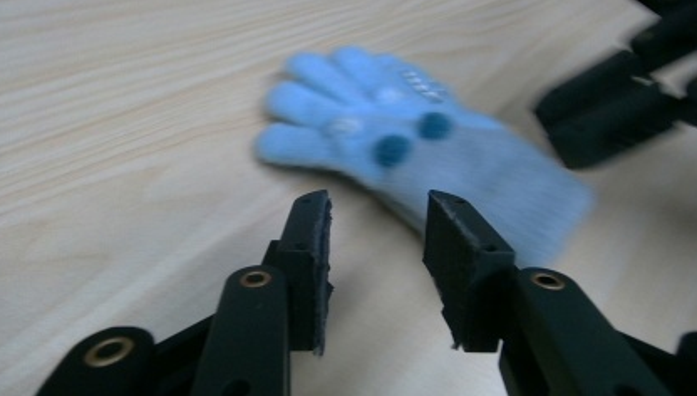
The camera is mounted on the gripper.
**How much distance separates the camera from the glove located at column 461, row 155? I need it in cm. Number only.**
14

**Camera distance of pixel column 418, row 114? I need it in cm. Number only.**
15

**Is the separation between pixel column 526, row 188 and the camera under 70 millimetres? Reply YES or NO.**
NO

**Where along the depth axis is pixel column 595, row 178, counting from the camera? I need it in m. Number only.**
0.20

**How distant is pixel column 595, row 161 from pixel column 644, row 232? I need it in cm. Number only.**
7

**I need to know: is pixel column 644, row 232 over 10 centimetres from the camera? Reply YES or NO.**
YES

